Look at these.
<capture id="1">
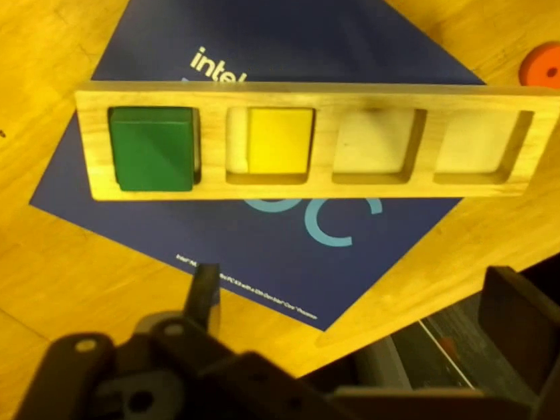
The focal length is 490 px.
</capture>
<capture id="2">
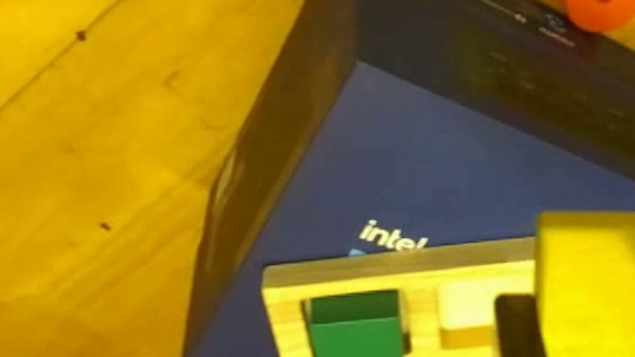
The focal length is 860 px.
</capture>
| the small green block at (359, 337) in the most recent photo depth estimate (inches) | 12.3 |
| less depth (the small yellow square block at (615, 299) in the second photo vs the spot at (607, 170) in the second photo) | small yellow square block at (615, 299) in the second photo |
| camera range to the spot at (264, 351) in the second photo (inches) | 14.0 |
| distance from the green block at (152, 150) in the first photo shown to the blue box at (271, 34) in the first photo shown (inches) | 2.8 |
